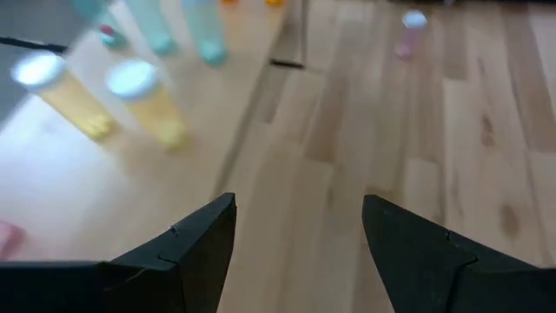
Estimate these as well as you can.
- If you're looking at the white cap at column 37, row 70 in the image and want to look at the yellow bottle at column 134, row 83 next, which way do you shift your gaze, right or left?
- Right
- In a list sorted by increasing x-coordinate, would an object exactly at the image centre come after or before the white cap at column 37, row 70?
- After
